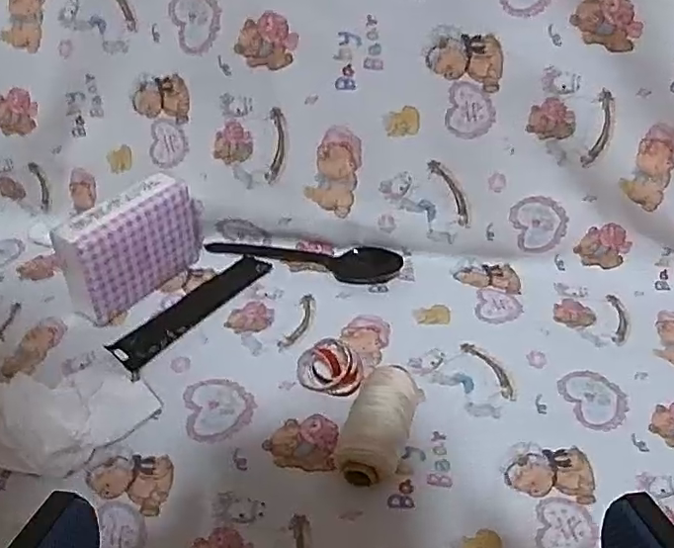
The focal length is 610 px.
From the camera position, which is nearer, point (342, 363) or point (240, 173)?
point (342, 363)

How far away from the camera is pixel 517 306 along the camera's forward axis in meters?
0.307

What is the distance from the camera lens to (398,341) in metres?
0.288

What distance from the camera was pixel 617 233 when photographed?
12.53 inches

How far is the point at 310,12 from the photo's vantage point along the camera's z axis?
0.283m

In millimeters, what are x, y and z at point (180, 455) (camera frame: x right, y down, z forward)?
(-64, 73, 233)

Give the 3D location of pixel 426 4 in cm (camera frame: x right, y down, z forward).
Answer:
(4.2, -13.0, 27.1)

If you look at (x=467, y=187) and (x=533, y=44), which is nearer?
(x=533, y=44)

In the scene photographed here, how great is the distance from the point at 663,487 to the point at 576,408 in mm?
55

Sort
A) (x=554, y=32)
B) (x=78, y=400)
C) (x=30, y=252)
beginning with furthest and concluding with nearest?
(x=30, y=252) → (x=554, y=32) → (x=78, y=400)

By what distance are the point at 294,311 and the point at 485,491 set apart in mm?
135

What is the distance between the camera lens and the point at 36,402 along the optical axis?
0.794ft

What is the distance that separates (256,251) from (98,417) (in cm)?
13.6

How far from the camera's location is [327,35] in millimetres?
287

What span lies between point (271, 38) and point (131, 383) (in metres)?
0.182

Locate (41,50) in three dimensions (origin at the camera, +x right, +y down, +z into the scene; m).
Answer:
(-0.174, -0.134, 0.312)

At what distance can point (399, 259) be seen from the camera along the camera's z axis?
1.066ft

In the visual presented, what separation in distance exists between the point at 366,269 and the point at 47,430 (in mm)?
180

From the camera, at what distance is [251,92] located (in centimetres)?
30.9

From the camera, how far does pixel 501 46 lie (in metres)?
0.270

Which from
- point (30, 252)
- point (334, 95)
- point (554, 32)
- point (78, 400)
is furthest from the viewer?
point (30, 252)

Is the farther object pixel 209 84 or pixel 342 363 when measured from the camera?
pixel 209 84

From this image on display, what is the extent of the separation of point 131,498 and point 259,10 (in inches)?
9.22
